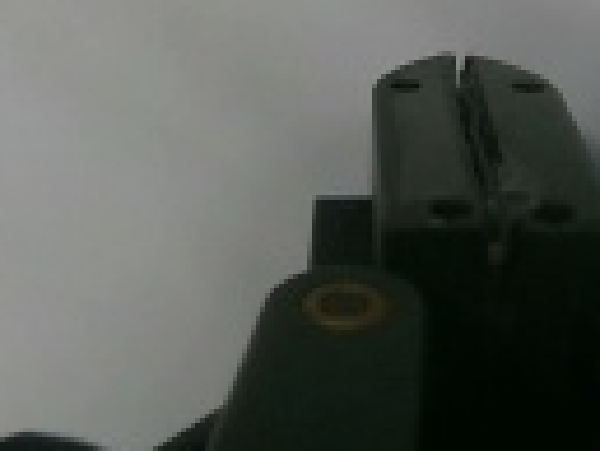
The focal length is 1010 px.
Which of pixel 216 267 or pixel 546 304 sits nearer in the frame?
pixel 546 304

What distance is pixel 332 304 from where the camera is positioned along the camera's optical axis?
0.245ft

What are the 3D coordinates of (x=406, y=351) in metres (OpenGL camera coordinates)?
(0.007, -0.008, -0.068)

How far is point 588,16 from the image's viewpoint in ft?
0.39

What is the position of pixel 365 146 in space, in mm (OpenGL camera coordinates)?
(8, 9, -116)

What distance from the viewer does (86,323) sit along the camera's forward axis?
11.4 cm

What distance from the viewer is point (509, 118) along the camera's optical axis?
0.283 ft

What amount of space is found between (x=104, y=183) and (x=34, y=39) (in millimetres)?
21

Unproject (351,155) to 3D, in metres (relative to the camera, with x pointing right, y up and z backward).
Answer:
(0.006, 0.008, -0.115)

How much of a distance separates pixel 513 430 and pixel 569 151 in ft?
0.07

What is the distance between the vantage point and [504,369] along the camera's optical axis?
0.08 meters

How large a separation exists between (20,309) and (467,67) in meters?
0.06

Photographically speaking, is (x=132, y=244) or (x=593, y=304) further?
(x=132, y=244)

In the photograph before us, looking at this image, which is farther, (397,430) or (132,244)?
(132,244)

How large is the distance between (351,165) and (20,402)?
0.04m

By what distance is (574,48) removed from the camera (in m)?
0.12

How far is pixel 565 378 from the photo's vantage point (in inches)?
3.06

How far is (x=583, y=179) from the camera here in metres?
0.08

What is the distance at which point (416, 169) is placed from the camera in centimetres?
8.3

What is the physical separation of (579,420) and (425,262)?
1.7 centimetres
